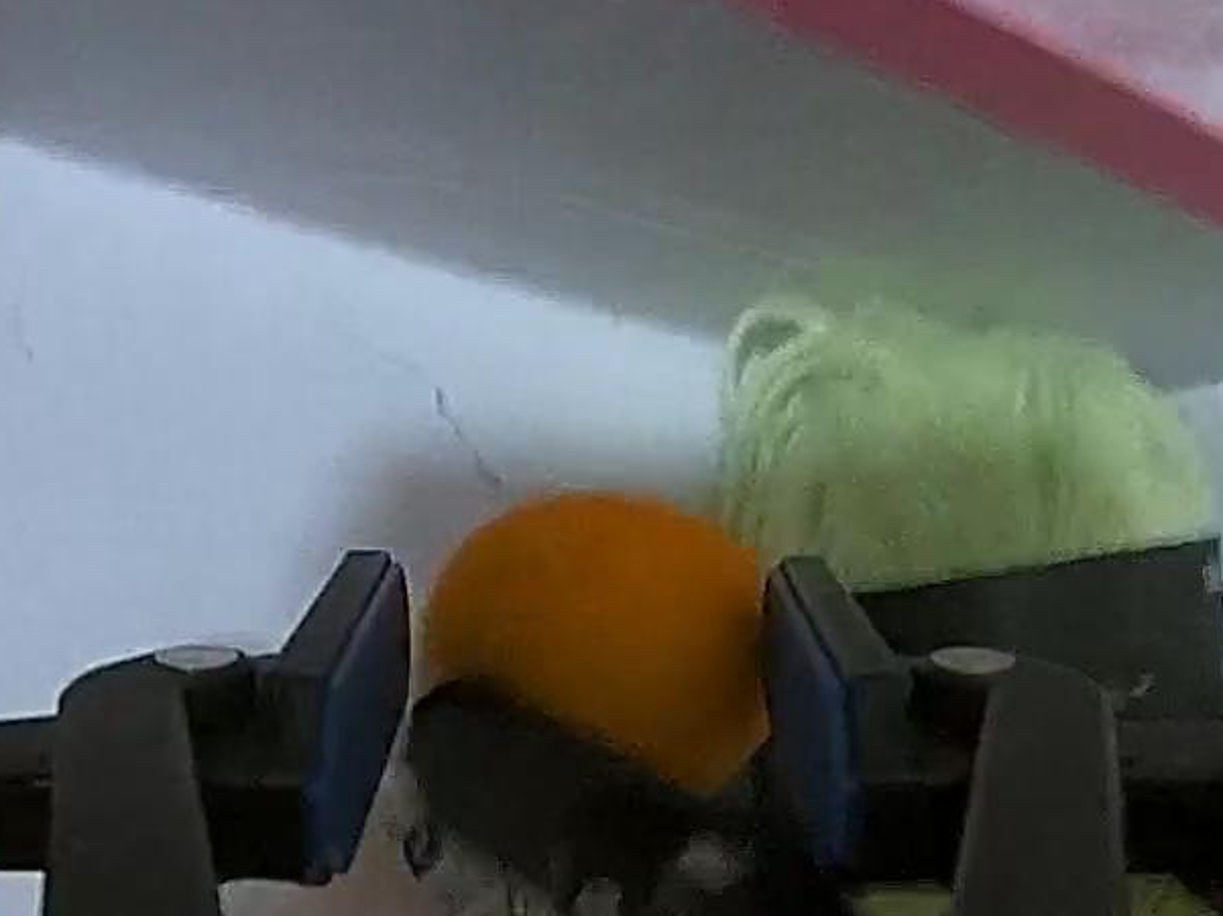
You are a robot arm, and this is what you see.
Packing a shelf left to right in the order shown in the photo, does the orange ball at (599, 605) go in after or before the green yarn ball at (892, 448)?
Before.
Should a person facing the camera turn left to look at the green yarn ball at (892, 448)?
Yes.
